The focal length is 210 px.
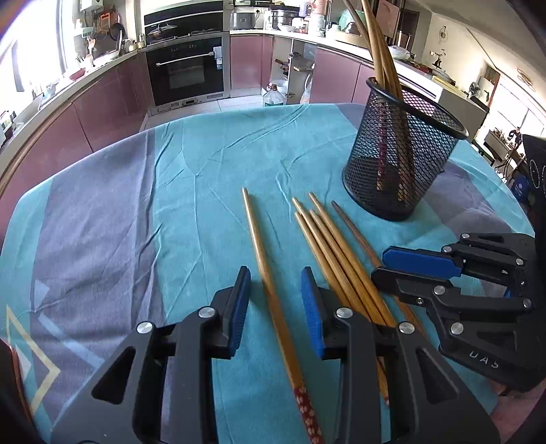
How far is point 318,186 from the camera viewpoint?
18.0 centimetres

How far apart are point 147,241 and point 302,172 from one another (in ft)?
0.47

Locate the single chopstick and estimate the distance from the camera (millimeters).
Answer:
[264,270], 130 millimeters

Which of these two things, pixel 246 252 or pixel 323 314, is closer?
pixel 323 314

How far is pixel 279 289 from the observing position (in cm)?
12.5

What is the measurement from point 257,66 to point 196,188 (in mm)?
2275

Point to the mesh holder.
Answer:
(399, 161)

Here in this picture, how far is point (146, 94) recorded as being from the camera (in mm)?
1529

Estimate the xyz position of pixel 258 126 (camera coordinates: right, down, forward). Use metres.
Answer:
(-0.020, -0.111, 0.231)

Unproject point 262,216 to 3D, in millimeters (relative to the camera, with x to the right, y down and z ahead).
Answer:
(-9, -3, 157)

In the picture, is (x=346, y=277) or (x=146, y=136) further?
(x=146, y=136)

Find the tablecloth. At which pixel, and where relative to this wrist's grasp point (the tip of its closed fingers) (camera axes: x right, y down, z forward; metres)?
[102,212], offset (-0.159, -0.042, 0.015)

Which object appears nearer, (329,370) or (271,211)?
(329,370)

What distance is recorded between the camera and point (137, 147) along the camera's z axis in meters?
0.19

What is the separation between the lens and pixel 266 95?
148.1 centimetres

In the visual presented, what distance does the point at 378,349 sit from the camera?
2.44 inches

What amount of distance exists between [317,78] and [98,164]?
1282mm

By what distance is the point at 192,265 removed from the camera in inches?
5.05

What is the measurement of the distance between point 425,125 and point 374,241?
3.70 inches

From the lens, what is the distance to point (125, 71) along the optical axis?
1018 mm
